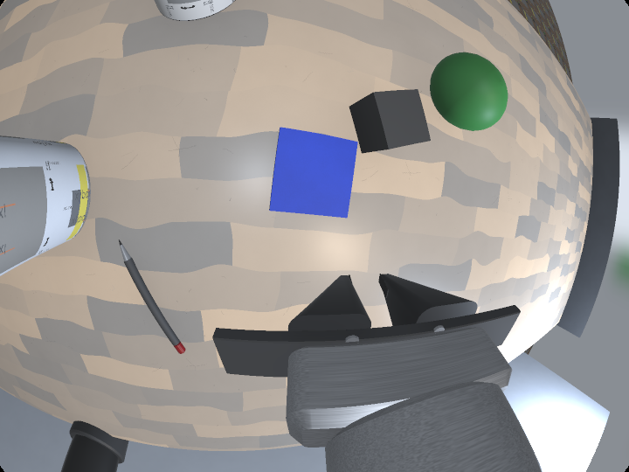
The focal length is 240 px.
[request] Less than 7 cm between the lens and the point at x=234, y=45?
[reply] nope
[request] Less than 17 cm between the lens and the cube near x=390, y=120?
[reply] yep
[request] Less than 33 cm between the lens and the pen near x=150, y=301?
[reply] yep
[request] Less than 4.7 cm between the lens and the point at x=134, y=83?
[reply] nope
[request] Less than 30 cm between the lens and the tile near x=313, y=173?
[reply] yep
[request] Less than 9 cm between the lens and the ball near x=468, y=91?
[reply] nope
